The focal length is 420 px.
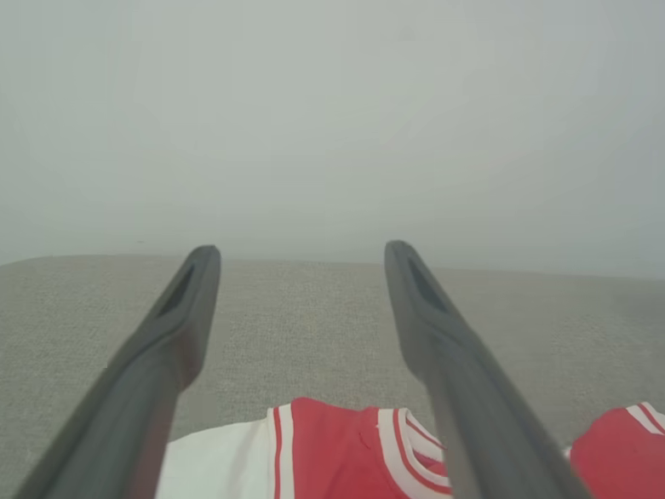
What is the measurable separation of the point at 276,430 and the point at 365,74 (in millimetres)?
446

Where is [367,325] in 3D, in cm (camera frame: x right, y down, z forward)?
(3.1, 6.8, 38.4)

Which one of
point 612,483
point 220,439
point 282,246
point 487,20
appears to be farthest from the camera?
point 282,246

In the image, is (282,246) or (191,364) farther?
(282,246)

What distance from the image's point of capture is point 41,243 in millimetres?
646

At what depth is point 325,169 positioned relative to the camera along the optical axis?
599mm

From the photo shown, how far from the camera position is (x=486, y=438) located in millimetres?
61

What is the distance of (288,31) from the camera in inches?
20.29

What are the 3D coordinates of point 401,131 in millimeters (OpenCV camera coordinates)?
(95, -164, 577)

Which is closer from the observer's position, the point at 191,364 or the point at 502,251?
the point at 191,364

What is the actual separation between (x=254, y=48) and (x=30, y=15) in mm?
284

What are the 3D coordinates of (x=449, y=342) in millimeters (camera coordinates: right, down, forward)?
(20, 16, 76)

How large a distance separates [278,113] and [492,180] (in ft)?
1.06

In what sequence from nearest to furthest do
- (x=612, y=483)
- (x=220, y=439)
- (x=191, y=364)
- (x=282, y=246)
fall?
(x=191, y=364), (x=612, y=483), (x=220, y=439), (x=282, y=246)

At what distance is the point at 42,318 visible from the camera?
0.37 m

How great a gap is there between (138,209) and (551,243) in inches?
25.14

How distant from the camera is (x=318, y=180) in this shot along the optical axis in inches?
23.84

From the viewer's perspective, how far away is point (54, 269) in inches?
18.02

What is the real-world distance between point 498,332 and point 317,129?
349 mm

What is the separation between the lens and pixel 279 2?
0.50 metres

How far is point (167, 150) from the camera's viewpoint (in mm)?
579
